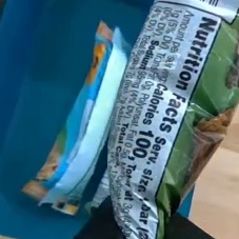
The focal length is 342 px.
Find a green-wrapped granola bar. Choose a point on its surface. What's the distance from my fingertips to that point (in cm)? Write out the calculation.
Where the fingertips would meet: pixel (141, 216), depth ~ 11.0 cm
Green-wrapped granola bar: pixel (198, 101), depth ~ 7.7 cm
Forward = object depth - fingertip depth = 7.7 - 11.0 = -3.3 cm
Right of the fingertips ~ 1.0 cm
Down from the fingertips ~ -3.1 cm
Straight-line distance = sqrt(forward**2 + right**2 + down**2) = sqrt((-3.3)**2 + 1.0**2 + (-3.1)**2) = 4.6 cm
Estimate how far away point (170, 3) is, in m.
0.082
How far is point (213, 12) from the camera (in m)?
0.078
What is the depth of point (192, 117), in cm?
7.7
